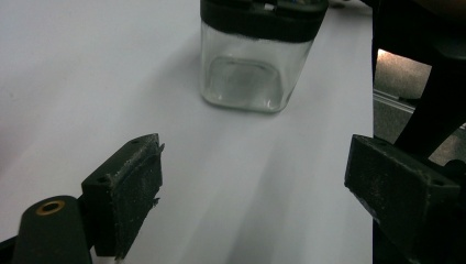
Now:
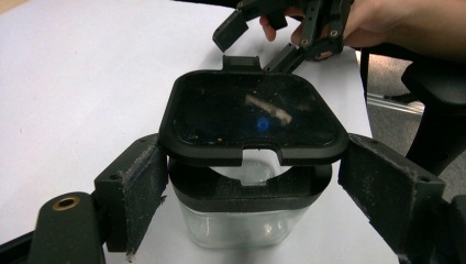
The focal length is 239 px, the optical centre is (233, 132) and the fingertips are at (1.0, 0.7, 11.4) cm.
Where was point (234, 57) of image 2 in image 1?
out of view
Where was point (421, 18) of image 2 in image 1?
out of view
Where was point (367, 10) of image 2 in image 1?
out of view
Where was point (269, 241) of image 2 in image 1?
[269, 109]
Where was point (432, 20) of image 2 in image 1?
out of view
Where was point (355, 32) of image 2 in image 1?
out of view
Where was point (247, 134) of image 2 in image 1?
out of view
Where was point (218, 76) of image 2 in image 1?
out of view
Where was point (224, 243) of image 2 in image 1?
[229, 101]
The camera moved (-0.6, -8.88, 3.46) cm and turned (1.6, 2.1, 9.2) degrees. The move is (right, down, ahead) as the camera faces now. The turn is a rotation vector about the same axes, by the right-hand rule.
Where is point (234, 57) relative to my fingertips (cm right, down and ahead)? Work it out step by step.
In image 1: out of view, so can't triangulate
Estimated depth ≈ 14.0 cm
Right of the camera = (x - centre x) · depth / focal length = (234 - 233) · 14.0 / 239 = 0.1 cm
Down from the camera = (y - centre y) · depth / focal length = (57 - 132) · 14.0 / 239 = -4.4 cm
Offset = (right, down, depth) - fingertips = (0.1, -4.4, 14.0) - (1.0, 0.7, 11.4) = (-0.9, -5.1, 2.6) cm
Would closing now pinch that exact spot? no
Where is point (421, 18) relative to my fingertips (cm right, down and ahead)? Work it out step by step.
In image 1: out of view, so can't triangulate
Estimated depth ≈ 24.2 cm
Right of the camera ≈ 19.3 cm
Down from the camera ≈ -11.7 cm
Offset = (right, down, depth) - fingertips = (19.3, -11.7, 24.2) - (1.0, 0.7, 11.4) = (18.3, -12.4, 12.8) cm
Would closing now pinch that exact spot? no
